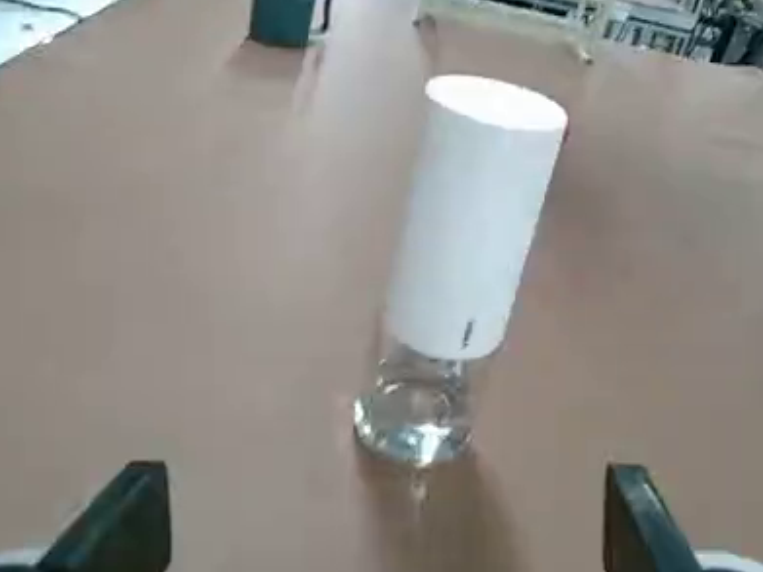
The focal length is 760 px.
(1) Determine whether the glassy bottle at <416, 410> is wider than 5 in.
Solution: No
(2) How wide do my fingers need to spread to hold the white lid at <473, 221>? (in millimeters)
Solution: To grasp the white lid at <473, 221>, the gripper must open about 55 mm.
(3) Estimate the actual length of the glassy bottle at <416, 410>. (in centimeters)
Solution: The span of the glassy bottle at <416, 410> along its longest direction is 18.6 cm.
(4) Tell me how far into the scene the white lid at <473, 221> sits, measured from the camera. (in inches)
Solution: The estimated depth of the white lid at <473, 221> from the camera is 12.3 in.
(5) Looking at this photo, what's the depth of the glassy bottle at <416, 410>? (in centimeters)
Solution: The glassy bottle at <416, 410> is at a depth of 35.7 cm.
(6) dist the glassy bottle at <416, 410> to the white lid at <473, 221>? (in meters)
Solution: The direct distance between the glassy bottle at <416, 410> and the white lid at <473, 221> works out to 0.102 m.
